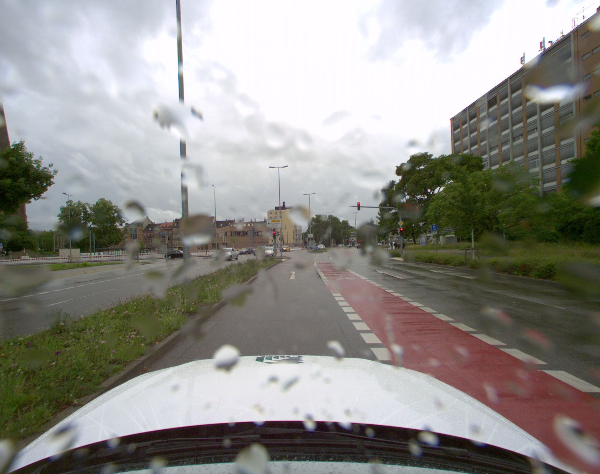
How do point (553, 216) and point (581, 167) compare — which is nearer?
point (581, 167)

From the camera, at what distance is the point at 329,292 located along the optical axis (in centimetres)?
948

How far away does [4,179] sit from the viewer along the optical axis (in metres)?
18.6

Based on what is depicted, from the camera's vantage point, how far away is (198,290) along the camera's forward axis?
7.84 m

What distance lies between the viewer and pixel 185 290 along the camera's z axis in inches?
308

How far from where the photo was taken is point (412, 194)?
6515 centimetres

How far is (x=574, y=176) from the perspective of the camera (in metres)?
15.9

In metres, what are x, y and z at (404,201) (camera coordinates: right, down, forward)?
(20.90, -6.97, 60.63)

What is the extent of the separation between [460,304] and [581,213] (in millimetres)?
22170

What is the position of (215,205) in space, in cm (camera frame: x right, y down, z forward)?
(-1537, -550, 5028)

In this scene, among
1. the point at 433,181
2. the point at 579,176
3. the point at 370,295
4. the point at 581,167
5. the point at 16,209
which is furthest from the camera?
the point at 433,181

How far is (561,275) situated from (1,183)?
31522 mm

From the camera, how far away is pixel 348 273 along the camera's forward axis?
609 inches

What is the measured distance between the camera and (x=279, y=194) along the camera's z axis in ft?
130

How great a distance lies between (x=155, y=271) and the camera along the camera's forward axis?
64.6ft

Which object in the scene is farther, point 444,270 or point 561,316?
point 444,270

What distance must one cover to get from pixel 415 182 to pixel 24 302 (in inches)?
2386

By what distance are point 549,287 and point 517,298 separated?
16.4 feet

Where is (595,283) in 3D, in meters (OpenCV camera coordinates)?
(9.37, 1.47, 10.01)

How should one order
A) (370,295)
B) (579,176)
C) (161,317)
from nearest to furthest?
(161,317) < (370,295) < (579,176)

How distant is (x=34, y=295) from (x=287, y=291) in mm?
10155

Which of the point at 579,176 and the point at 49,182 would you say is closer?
the point at 579,176

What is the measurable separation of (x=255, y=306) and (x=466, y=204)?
50.2 ft
